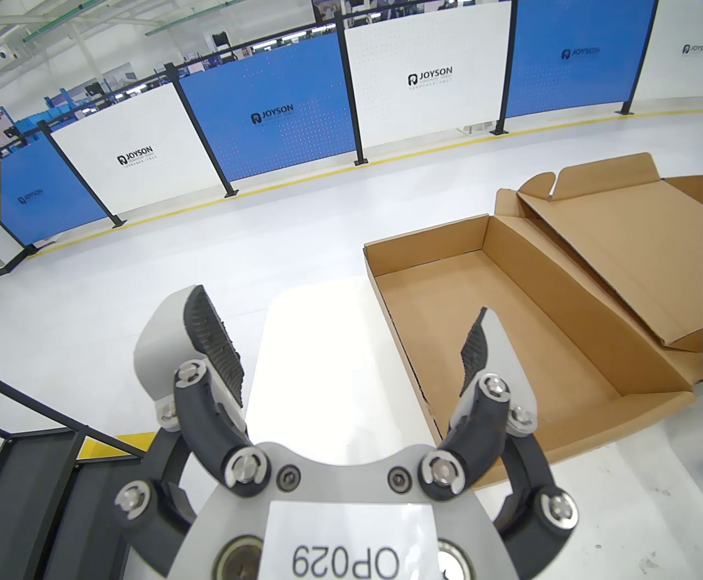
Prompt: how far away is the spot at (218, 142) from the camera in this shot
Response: ~2.37 m

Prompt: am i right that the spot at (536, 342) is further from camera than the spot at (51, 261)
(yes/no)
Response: no

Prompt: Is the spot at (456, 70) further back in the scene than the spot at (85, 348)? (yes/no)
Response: yes

